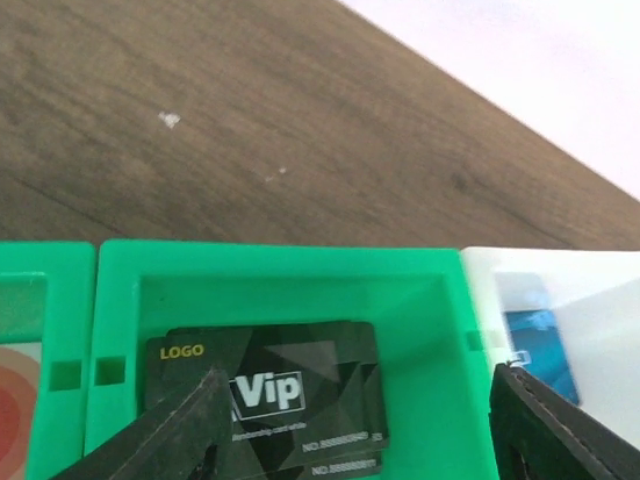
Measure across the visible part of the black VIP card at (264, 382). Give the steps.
True size: about 5.4 cm
Opposite edges: (262, 326), (269, 472)
Size in the image = sqrt((269 - 262)^2 + (472 - 326)^2) = 146 px
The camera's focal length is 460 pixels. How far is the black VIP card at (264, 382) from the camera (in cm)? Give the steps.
Depth = focal length * true size / size in the image = 460 * 5.4 / 146 = 17.0 cm
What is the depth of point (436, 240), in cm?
27.2
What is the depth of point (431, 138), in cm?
30.7
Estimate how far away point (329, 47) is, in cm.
30.6
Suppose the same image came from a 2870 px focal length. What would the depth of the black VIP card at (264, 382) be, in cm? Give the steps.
Depth = focal length * true size / size in the image = 2870 * 5.4 / 146 = 106.2 cm
